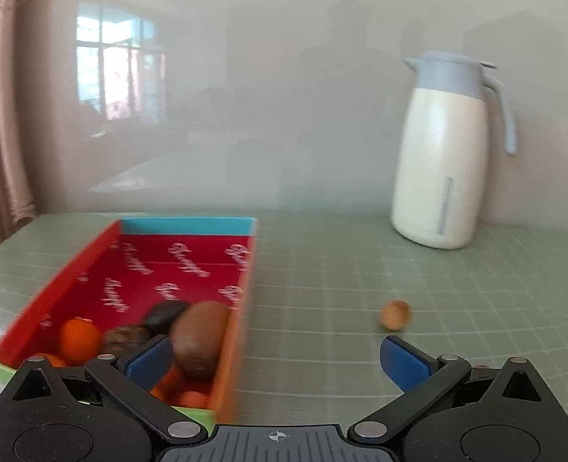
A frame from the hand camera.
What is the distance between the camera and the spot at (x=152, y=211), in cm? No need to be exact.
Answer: Roughly 57cm from the viewpoint.
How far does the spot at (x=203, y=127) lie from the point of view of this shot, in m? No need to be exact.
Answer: I'd estimate 0.50m.
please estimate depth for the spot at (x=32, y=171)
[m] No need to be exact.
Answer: Close to 0.55m.
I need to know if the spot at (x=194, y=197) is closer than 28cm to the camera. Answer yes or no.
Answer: No
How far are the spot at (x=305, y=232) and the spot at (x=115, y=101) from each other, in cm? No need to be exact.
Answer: roughly 42cm
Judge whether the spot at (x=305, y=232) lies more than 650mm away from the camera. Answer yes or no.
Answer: No
